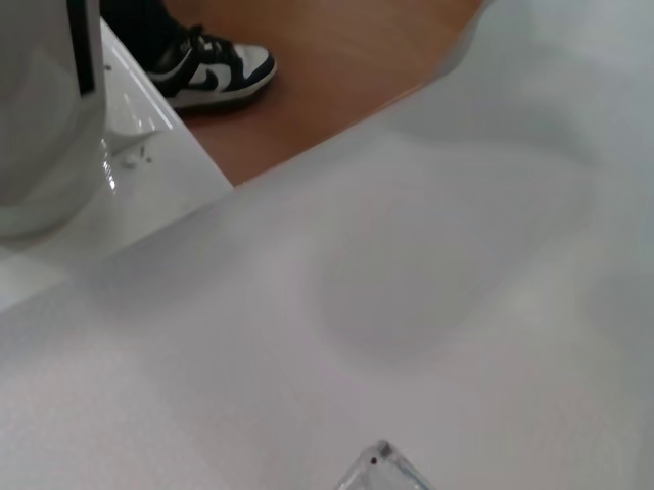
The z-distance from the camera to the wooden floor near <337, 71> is 126 centimeters.
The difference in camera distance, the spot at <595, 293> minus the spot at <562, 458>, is 5 centimeters.
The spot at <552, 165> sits 37 centimeters from the camera.
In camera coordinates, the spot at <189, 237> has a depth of 30 centimeters.
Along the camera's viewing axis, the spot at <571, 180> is 37 centimeters out.
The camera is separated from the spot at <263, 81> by 115 centimeters.
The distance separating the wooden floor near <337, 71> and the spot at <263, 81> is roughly 19 centimeters.
